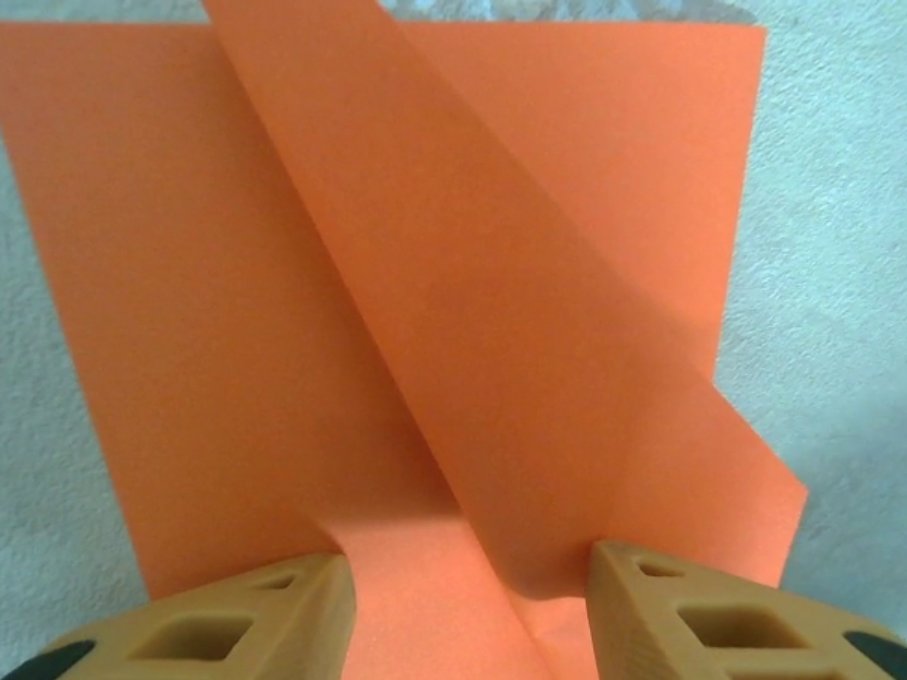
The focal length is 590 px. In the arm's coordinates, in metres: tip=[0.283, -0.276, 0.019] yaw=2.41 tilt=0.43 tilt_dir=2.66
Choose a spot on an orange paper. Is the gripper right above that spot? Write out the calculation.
Orange paper: pixel (433, 300)
Going straight down, the gripper lands at: (450, 555)
Gap right in the image ≈ -0.004 m
Gap up in the image ≈ 0.045 m
Image right, in the arm's axes = (cos(yaw), sin(yaw)) = (cos(2.41), sin(2.41)) = (-0.744, 0.668)
Image up, in the arm's axes = (-sin(yaw), cos(yaw)) = (-0.668, -0.744)
Move = gap right * image right + gap up * image up = -0.004 * (-0.744, 0.668) + 0.045 * (-0.668, -0.744) = (-0.027, -0.036) m
Goal = tip + move = (0.283, -0.276) + (-0.027, -0.036) = (0.256, -0.312) m
Distance to move = sqrt((-0.027)^2 + (-0.036)^2) = 0.045 m
Lined up (within 0.02 m)? 0.045 >= 0.02, so no
